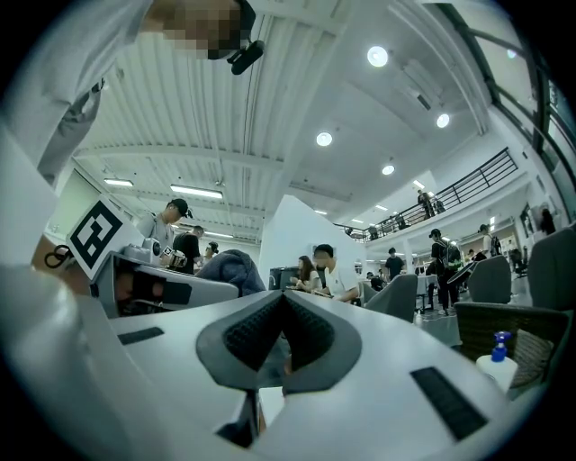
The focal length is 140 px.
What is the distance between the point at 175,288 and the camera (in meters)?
0.096

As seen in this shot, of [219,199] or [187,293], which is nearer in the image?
[187,293]

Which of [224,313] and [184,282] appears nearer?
[224,313]

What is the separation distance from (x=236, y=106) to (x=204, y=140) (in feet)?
2.595

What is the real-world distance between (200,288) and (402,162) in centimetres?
632.4

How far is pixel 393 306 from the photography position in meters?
0.545

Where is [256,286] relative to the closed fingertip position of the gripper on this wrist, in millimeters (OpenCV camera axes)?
(-27, 17, 40)

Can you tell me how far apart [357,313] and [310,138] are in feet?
5.890

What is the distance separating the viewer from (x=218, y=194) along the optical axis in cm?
256.5

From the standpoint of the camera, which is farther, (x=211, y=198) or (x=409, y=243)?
(x=409, y=243)

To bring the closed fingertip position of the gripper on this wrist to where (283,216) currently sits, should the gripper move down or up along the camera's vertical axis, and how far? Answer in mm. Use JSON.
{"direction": "up", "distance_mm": 316}

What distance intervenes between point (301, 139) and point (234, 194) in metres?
2.213

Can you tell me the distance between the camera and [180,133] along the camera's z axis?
1.523 m

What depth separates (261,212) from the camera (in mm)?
3813

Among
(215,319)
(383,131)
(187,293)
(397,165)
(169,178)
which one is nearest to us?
(215,319)

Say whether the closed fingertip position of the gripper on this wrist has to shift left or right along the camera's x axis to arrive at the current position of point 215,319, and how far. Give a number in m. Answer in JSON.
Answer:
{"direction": "left", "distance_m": 0.030}

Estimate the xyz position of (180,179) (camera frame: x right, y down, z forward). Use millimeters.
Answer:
(-2423, -1058, 2565)

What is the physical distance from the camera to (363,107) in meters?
2.618

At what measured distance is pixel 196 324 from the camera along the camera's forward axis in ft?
0.165

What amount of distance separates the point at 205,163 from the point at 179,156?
1.650 feet

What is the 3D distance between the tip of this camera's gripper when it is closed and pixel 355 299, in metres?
1.379

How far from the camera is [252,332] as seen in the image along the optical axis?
0.225 ft

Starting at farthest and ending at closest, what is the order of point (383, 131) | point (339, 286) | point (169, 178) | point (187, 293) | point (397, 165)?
point (397, 165), point (383, 131), point (169, 178), point (339, 286), point (187, 293)

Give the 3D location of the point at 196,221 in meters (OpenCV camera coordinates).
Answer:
(-3.333, -0.146, 4.524)

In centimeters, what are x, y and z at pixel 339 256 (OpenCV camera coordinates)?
(170.0, 96.7, 412.9)

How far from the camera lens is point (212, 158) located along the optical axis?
1.846 m

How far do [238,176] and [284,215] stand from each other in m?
1.742
